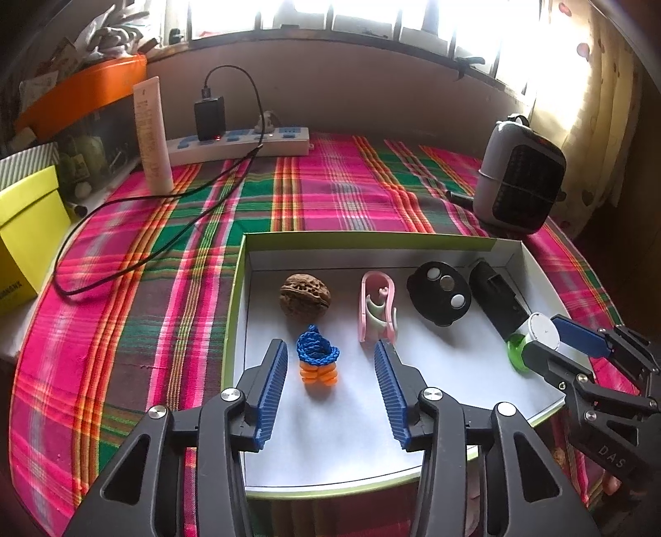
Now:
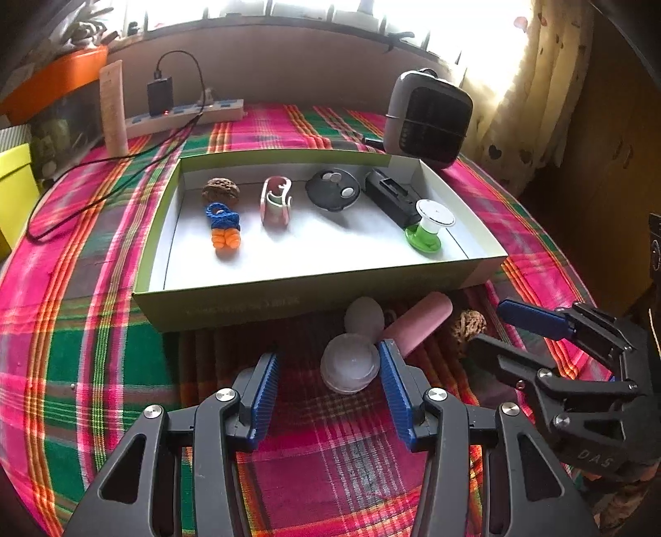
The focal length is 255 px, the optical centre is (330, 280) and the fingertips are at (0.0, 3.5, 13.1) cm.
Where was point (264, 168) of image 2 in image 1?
[356, 254]
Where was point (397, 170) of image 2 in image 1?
[497, 253]
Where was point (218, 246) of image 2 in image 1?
[309, 382]
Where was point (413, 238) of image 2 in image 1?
[514, 354]
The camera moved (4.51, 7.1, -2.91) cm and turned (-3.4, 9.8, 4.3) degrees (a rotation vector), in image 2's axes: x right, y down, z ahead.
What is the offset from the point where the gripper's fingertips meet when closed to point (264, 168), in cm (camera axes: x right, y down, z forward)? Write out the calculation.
In image 1: (356, 254)
Lens distortion: too large to triangulate
Depth by eye ≈ 20.8 cm
Right of the camera ≈ -6.0 cm
Down from the camera ≈ -10.0 cm
From the fingertips = (right, down, depth) - fingertips = (-6.0, -10.0, 20.8) - (0.0, 3.5, 13.1) = (-6.0, -13.5, 7.7) cm
Between the fingers? no
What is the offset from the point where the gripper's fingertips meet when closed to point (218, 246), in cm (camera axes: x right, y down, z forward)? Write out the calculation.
In image 1: (309, 382)
Lens distortion: small
With the camera's turn undone = (309, 382) rotated by (3.4, -9.8, -4.3) degrees = (272, 370)
Disparity in y = 370 - 246 = 124 px
Pixels from centre = 370 - 280 = 90 px
Depth = (focal length × move down - pixels from centre × move ahead) / disparity = (255 × 7.1 - 90 × (-2.91)) / 124 = (1810.5 - (-261.9)) / 124 = 2072.4 / 124 = 16.7 cm
Right of the camera ≈ -7.9 cm
Down from the camera ≈ -2.4 cm
From the fingertips = (right, down, depth) - fingertips = (-7.9, -2.4, 16.7) - (0.0, 3.5, 13.1) = (-7.9, -5.9, 3.6) cm
Between the fingers? no
